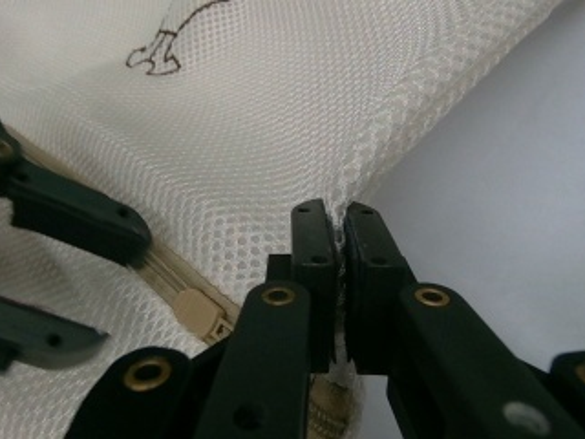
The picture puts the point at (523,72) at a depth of 18cm.
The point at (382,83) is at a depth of 17cm.
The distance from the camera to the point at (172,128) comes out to 19cm.
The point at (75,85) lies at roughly 23cm from the camera.
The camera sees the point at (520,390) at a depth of 5cm.
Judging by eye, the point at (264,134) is 18cm from the camera.
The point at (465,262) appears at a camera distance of 14cm.
